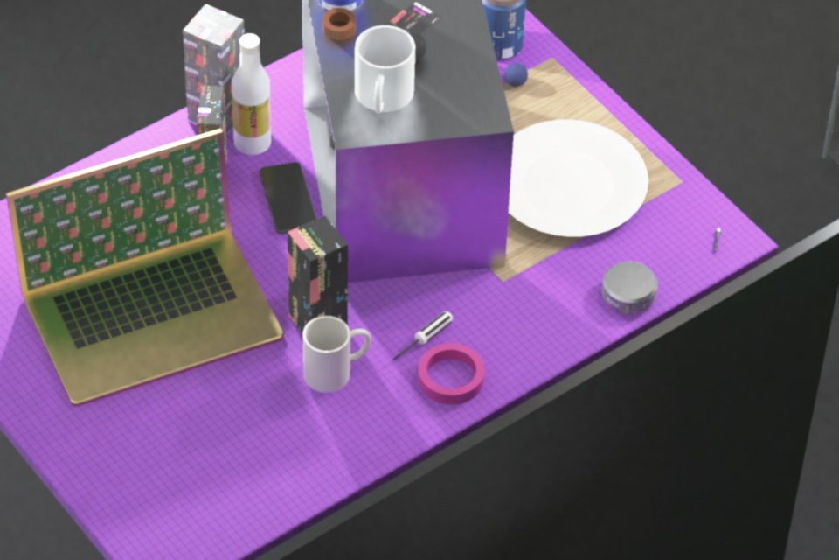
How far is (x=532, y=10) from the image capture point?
6457 millimetres

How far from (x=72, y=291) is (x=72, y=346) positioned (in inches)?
4.29

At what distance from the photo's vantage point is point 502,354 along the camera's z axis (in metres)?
4.64

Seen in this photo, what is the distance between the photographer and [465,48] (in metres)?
4.63

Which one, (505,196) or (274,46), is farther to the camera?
(274,46)

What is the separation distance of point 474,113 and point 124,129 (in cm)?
180.8

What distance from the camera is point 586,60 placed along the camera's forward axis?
20.882 ft

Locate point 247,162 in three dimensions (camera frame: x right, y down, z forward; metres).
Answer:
(-0.278, -0.190, 4.885)

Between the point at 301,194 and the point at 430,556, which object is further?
the point at 301,194

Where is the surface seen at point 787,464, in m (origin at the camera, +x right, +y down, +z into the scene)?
(0.614, 0.307, 5.037)

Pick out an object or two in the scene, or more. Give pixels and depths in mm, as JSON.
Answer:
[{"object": "box", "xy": [316, 273], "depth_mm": 4520}, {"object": "phone", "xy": [287, 196], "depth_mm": 4828}]

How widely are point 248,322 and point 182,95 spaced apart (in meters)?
1.70

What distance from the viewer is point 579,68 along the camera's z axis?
503.8cm

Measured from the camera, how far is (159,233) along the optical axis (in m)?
4.71

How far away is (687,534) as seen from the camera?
4.97 m

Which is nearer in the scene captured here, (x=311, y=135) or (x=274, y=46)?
(x=311, y=135)

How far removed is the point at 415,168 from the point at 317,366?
33.2cm

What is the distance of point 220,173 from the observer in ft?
15.36
